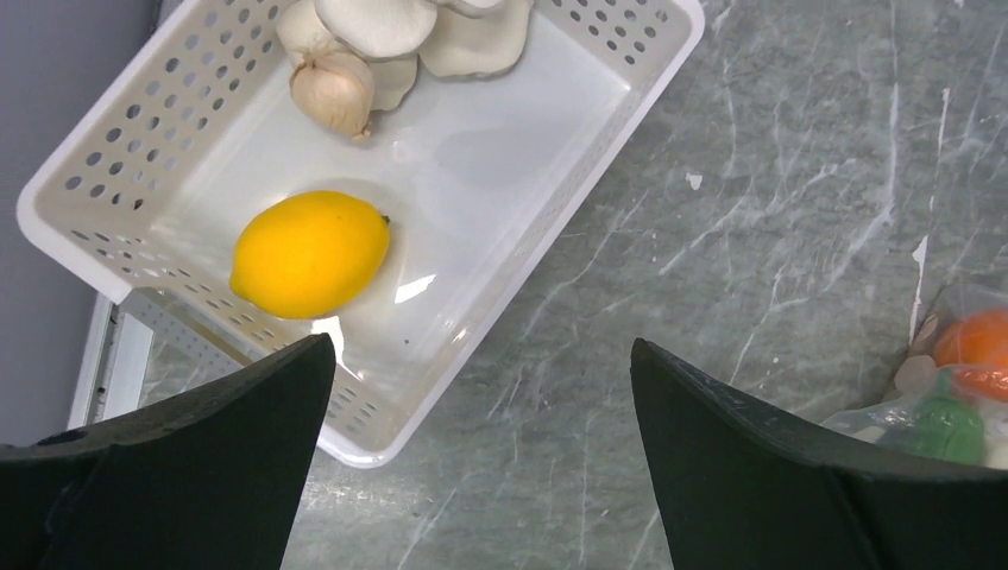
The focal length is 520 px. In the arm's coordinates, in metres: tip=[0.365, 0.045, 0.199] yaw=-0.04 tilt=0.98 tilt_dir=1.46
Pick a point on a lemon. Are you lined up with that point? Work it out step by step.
Lemon: at (313, 244)
Spot straight below the gripper: (466, 342)
Gap right in the picture ~ -0.079 m
Gap up in the picture ~ 0.049 m
Picture right, in the arm's axes = (cos(yaw), sin(yaw)) = (cos(-0.04), sin(-0.04)) = (0.999, -0.040)
Picture up, in the arm's axes = (-sin(yaw), cos(yaw)) = (0.040, 0.999)
Move = gap right * picture right + gap up * picture up = -0.079 * (0.999, -0.040) + 0.049 * (0.040, 0.999) = (-0.077, 0.052) m
New position = tip + move = (0.365, 0.045) + (-0.077, 0.052) = (0.288, 0.097) m
Distance to move = sqrt((-0.077)**2 + 0.052**2) = 0.093 m
Lined up (within 0.02 m)? 0.093 >= 0.02, so no
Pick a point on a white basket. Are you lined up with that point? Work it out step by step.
White basket: at (194, 145)
Spot straight below the gripper: (466, 342)
Gap right in the picture ~ -0.162 m
Gap up in the picture ~ 0.113 m
Picture right, in the arm's axes = (cos(yaw), sin(yaw)) = (cos(-0.04), sin(-0.04)) = (0.999, -0.040)
Picture up, in the arm's axes = (-sin(yaw), cos(yaw)) = (0.040, 0.999)
Move = gap right * picture right + gap up * picture up = -0.162 * (0.999, -0.040) + 0.113 * (0.040, 0.999) = (-0.157, 0.119) m
New position = tip + move = (0.365, 0.045) + (-0.157, 0.119) = (0.208, 0.164) m
Distance to move = sqrt((-0.157)**2 + 0.119**2) = 0.197 m
Lined up (within 0.02 m)? 0.197 >= 0.02, so no
